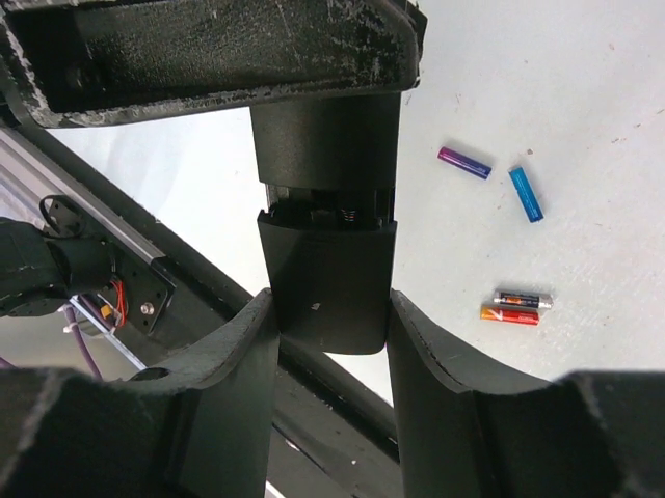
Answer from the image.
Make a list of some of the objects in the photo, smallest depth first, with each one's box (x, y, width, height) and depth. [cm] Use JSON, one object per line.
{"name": "blue battery", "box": [509, 167, 34, 56], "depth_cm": 30.8}
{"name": "purple battery", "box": [438, 147, 53, 32], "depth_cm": 31.8}
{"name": "orange battery", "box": [480, 306, 59, 20], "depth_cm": 32.9}

